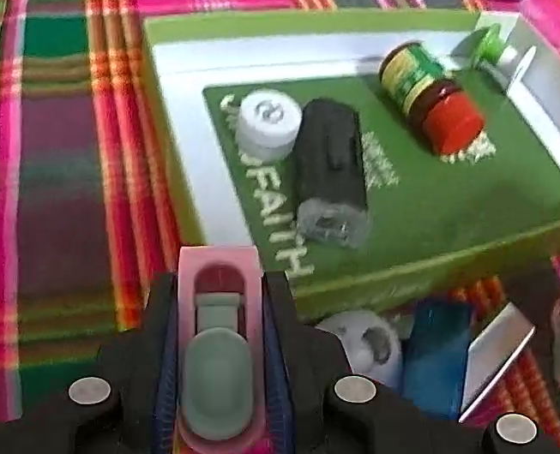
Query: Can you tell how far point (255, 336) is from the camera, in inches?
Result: 4.4 inches.
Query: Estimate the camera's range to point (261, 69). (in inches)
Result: 10.4 inches.
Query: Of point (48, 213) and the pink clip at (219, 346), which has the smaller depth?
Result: The pink clip at (219, 346).
